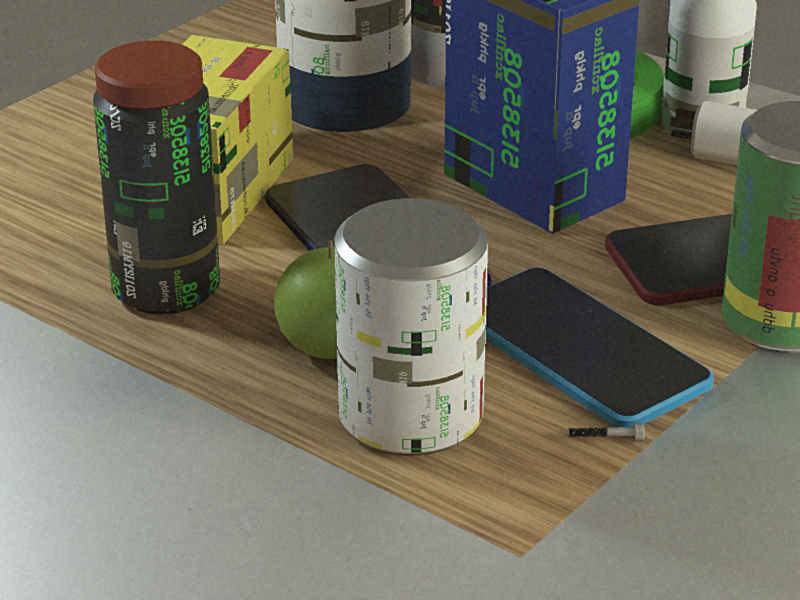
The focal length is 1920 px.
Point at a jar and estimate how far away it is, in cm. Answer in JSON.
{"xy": [157, 176], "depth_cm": 101.4}
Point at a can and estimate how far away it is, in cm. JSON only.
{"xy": [411, 325], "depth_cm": 91.1}
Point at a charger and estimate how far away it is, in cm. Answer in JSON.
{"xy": [712, 130], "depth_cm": 119.6}
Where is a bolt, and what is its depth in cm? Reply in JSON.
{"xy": [610, 432], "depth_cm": 96.4}
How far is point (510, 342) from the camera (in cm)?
102.8
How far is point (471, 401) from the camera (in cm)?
95.4
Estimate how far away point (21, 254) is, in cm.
112.2
